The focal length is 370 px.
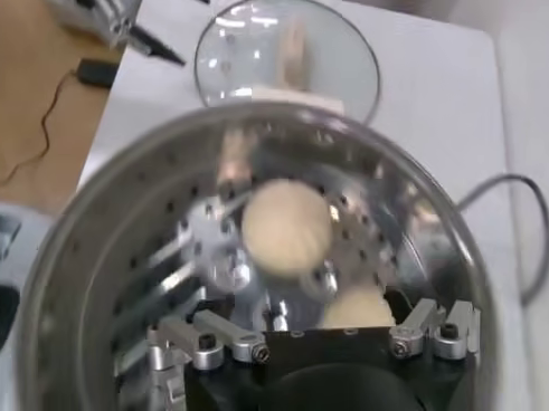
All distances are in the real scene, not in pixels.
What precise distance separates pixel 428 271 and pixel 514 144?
14.99 inches

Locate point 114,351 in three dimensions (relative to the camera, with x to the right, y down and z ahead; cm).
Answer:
(-12.1, 11.1, 28.2)

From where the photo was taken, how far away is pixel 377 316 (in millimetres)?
269

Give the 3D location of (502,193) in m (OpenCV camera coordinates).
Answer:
(0.336, -0.017, 0.525)

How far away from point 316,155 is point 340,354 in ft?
0.660

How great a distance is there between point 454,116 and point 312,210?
15.75 inches

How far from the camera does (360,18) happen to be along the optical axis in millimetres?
599

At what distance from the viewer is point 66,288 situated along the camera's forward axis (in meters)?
0.248

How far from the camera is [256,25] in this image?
566 mm

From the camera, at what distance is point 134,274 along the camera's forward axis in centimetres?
29.5

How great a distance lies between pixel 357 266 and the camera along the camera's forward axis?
0.309 m

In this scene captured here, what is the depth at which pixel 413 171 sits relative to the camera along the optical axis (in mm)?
271

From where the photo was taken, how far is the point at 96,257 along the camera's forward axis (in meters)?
0.276

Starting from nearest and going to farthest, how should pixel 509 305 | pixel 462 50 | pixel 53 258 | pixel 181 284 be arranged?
pixel 53 258, pixel 181 284, pixel 509 305, pixel 462 50

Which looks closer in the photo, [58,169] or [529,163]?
[529,163]

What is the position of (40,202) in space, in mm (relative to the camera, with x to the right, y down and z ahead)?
(-751, -9, 1214)

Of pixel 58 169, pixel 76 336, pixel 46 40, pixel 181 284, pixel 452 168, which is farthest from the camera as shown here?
pixel 46 40

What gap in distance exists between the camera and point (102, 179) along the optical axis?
24.9 centimetres

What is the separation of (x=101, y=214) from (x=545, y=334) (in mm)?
507

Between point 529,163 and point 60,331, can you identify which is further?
point 529,163

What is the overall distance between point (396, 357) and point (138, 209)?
228 mm

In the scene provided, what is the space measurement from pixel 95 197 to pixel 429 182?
0.771 feet
